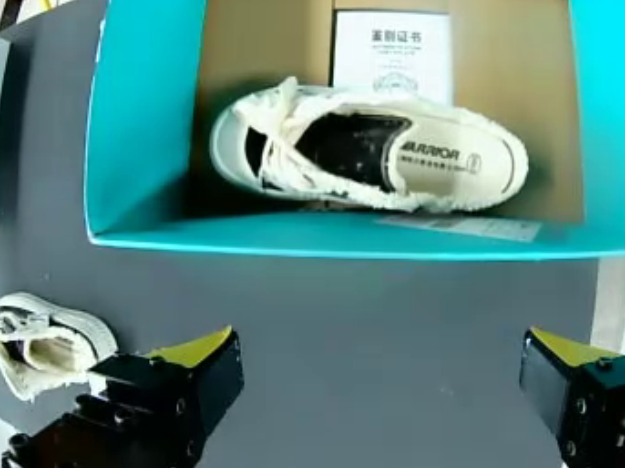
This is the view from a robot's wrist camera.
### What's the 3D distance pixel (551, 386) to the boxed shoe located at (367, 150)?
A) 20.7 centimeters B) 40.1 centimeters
A)

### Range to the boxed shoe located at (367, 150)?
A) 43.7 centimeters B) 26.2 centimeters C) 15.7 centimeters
B)

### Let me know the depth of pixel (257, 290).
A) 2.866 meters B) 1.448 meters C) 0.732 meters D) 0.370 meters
D)

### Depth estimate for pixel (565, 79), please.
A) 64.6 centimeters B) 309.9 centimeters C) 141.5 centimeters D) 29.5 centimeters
D)

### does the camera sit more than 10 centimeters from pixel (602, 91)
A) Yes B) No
A)

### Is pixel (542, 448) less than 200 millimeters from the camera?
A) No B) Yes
A)

